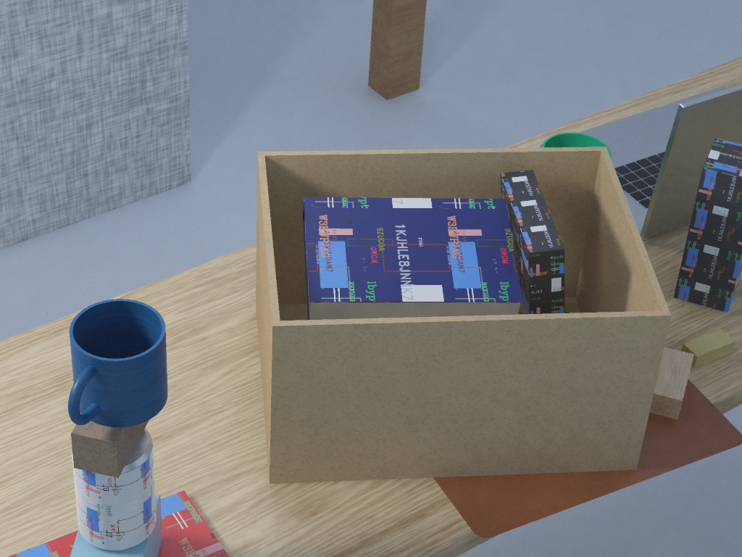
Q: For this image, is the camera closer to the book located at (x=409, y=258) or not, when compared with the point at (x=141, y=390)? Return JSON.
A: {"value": false}
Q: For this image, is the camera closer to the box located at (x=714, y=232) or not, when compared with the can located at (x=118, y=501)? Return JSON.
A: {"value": false}
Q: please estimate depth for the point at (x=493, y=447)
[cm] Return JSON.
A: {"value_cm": 169}
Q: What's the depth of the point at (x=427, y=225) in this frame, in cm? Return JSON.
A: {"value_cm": 172}
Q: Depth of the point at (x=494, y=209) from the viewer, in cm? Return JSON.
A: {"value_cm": 175}
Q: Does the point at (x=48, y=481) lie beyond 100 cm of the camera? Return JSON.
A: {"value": true}
